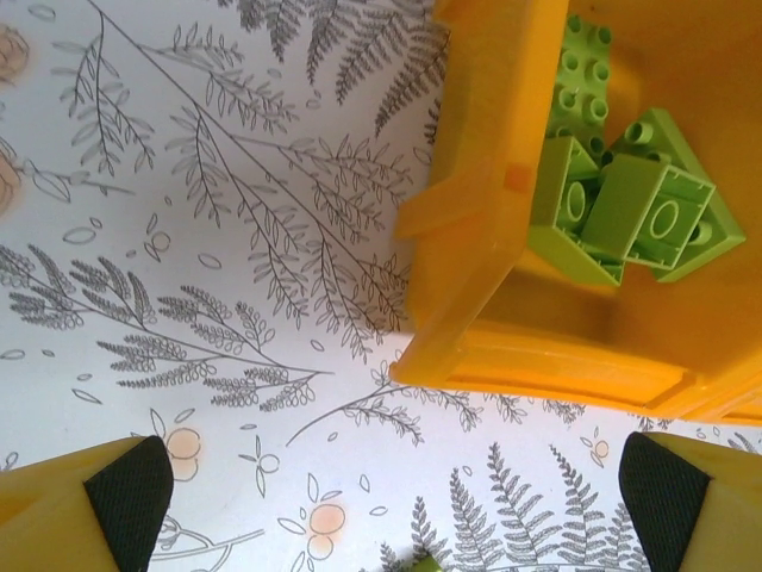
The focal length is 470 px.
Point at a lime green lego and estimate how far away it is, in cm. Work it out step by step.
Position in the image: (649, 207)
Endpoints: (631, 261), (664, 163)
Apparent size = √((664 - 631)² + (261 - 163)²) = 103 px
Physical size ≈ 3.2 cm
Distance from the camera = focal length · physical size / apparent size = 470 · 3.2 / 103 = 14.6 cm
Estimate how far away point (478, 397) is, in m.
0.19
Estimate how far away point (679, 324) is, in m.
0.18
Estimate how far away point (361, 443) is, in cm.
17.3
